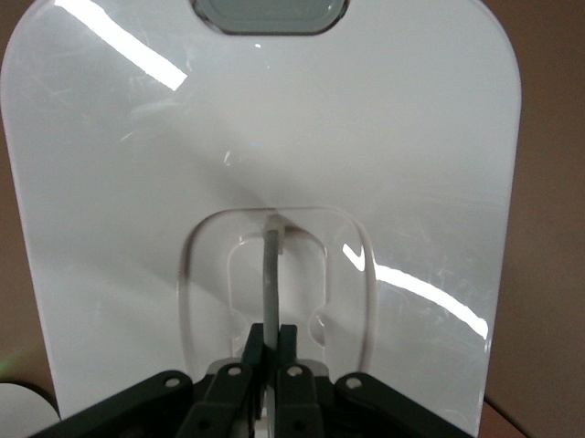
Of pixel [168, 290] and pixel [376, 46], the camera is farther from pixel [168, 290].
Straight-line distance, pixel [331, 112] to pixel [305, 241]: 60 mm.
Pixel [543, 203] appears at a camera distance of 400 mm.
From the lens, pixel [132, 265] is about 171 mm away.
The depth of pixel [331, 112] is 153 mm.
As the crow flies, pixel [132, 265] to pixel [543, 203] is 429 mm.
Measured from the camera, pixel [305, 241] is 170 mm away.
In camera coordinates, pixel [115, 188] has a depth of 161 mm.
